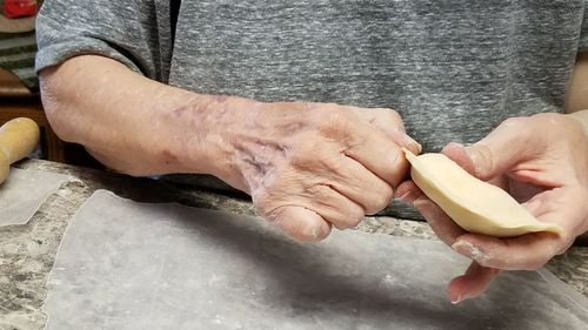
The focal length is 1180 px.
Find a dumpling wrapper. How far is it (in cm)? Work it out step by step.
Pixel: (472, 199)
Opposite edges: (405, 153), (560, 234)
Size in the image = √((560 - 405)² + (234 - 153)²) = 175 px
Actual size ≈ 9.5 cm
Distance = focal length · actual size / size in the image = 1180 · 9.5 / 175 = 64.1 cm
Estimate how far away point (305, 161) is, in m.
0.673
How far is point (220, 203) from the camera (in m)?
0.825
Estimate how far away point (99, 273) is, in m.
0.719
